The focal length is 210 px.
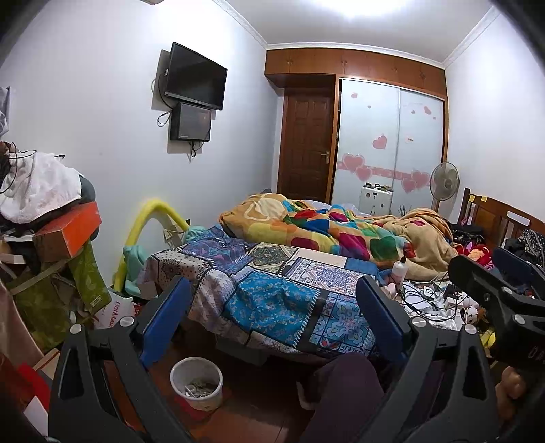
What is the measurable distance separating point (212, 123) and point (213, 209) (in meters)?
0.845

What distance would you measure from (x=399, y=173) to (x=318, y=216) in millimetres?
1793

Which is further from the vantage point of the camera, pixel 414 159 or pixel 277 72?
pixel 277 72

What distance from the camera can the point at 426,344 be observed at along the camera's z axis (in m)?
0.061

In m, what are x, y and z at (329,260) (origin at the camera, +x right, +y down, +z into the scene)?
(0.234, 0.168, 0.836)

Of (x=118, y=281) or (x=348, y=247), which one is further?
(x=118, y=281)

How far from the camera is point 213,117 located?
1.731m

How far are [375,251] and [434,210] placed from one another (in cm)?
172.2

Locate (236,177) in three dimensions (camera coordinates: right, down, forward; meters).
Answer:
(-0.427, -0.498, 2.371)

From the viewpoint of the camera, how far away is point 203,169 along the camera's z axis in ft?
5.870

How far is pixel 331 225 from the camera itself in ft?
3.421

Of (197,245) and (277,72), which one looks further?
(277,72)

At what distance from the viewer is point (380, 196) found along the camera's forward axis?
2040 millimetres

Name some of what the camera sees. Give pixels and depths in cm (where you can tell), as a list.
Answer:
- orange box (68, 232)
- bright blanket (334, 235): 100.1 cm
- patchwork cover (273, 290): 64.4 cm
- small white trash bin (197, 383): 60.9 cm

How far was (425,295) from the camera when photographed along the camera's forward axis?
0.681 meters

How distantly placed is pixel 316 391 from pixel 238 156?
7.607 feet

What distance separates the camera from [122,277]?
103.1 centimetres

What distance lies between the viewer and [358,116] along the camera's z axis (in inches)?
87.68
